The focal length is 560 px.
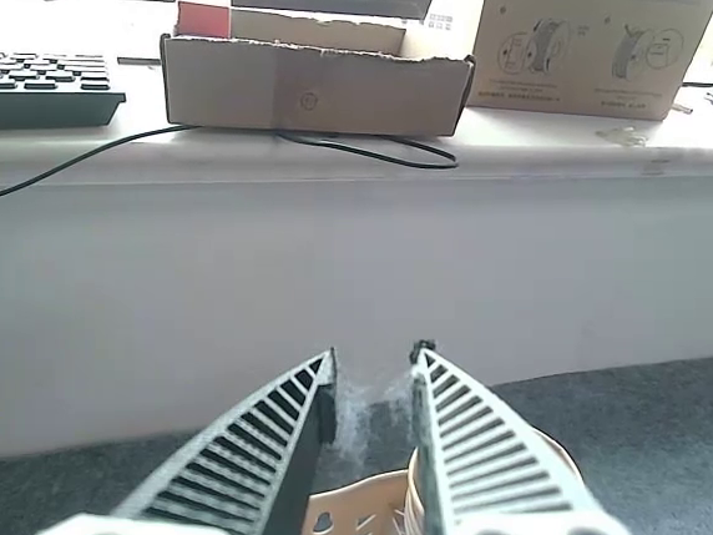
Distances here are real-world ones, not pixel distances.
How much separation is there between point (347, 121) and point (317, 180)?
4.3cm

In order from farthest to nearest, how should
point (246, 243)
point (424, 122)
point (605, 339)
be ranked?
point (605, 339)
point (246, 243)
point (424, 122)

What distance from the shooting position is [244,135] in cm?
35.2

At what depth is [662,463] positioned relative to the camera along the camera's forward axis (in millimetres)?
509

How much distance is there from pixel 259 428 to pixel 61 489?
41.4 centimetres

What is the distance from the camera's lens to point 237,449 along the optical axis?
0.340 ft

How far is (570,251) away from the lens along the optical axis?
0.51 meters

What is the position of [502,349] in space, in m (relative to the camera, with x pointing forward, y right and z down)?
(0.553, 0.144, 0.081)

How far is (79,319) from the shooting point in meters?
0.41

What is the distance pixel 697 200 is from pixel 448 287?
24.5 centimetres

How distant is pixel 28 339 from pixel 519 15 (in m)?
0.43

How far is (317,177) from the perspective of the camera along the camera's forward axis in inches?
14.62

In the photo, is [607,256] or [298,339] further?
[607,256]

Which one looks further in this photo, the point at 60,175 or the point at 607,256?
the point at 607,256

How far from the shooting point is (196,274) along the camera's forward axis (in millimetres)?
414

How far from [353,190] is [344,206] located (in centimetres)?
1.4

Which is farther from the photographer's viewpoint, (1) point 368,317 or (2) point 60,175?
(1) point 368,317

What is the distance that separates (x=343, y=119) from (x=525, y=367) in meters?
0.35

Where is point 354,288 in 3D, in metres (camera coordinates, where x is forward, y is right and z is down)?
(0.462, -0.002, 0.017)

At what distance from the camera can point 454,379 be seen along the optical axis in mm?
122

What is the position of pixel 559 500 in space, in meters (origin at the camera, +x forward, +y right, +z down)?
(0.087, 0.031, 0.036)

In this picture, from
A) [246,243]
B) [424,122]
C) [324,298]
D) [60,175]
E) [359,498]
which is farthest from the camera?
[324,298]

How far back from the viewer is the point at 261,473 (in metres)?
0.10
